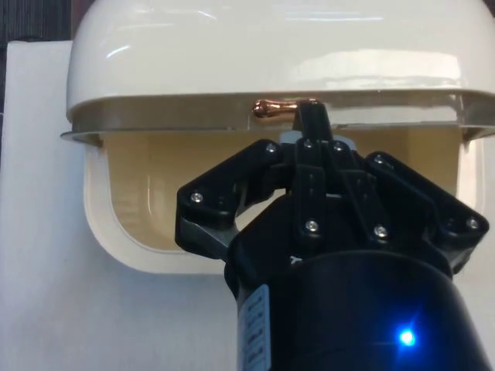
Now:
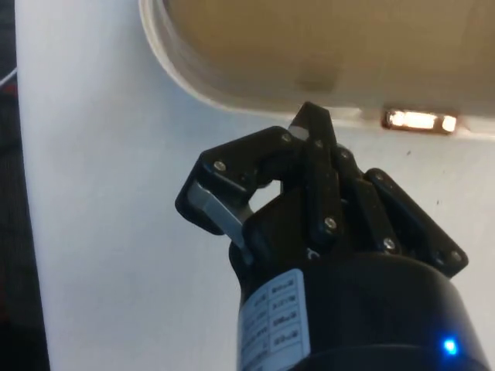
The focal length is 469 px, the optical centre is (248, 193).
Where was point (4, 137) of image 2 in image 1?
out of view
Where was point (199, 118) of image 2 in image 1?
[145, 291]
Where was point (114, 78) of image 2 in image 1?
[75, 265]
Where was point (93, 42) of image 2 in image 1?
[60, 239]
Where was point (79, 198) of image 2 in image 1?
out of view
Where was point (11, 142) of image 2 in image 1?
out of view
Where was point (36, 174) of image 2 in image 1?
[3, 356]
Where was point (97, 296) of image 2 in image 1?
out of view
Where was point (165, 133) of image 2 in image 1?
[117, 307]
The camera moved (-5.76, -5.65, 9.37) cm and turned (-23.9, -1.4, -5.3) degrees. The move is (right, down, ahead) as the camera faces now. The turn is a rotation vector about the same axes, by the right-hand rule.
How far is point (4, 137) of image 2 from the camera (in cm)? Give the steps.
In image 1: out of view, so can't triangulate
Estimated depth ≈ 136.1 cm
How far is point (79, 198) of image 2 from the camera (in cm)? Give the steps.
In image 1: out of view, so can't triangulate
Estimated depth ≈ 49.8 cm
